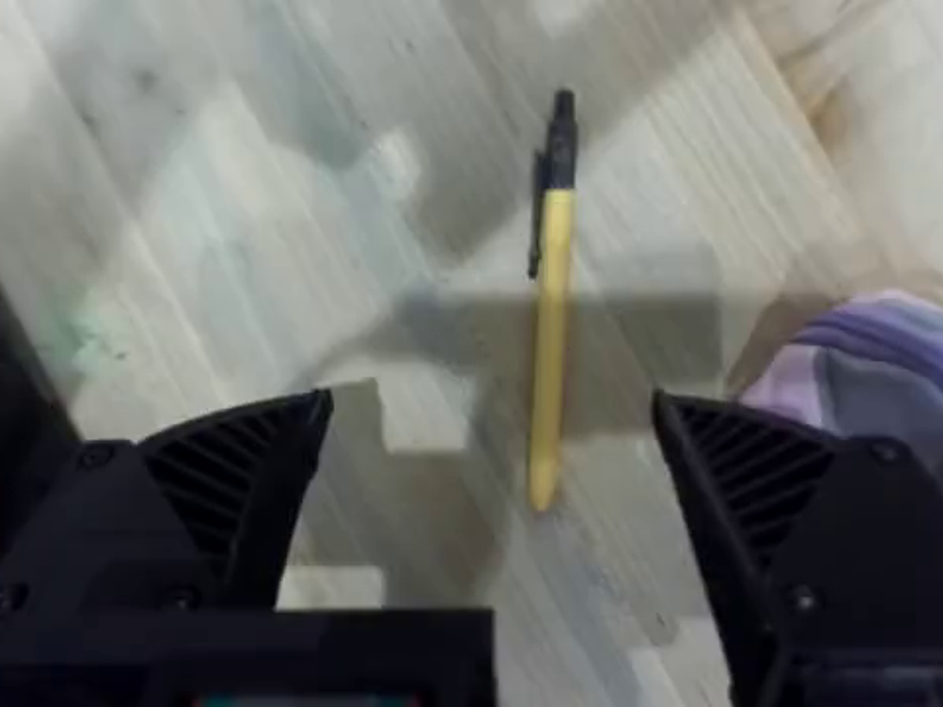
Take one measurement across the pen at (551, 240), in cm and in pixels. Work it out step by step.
True size ≈ 14.9 cm
Edges: (537, 509), (560, 90)
Size in pixels = √((560 - 537)² + (509 - 90)²) = 420 px
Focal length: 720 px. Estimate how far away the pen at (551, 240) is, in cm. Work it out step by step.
Distance = focal length · true size / size in pixels = 720 · 14.9 / 420 = 25.5 cm
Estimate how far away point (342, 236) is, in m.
0.26
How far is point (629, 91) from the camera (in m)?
0.26
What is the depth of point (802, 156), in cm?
25.2
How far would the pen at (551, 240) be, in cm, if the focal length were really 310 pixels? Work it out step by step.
Distance = focal length · true size / size in pixels = 310 · 14.9 / 420 = 11.0 cm
